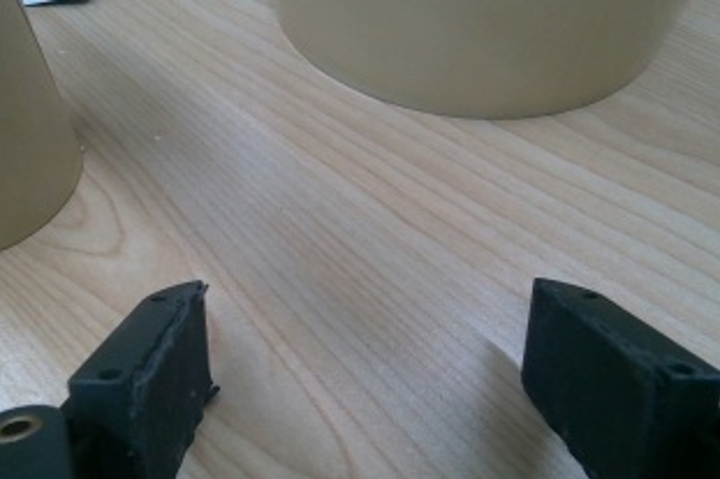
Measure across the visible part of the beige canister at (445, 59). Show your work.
Physical size ≈ 10.0 cm
Endpoints: (309, 59), (649, 59)
Apparent size = 649 - 309 = 340 px
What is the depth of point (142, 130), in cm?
14.3
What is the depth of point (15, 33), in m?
0.101
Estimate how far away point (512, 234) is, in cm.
12.5
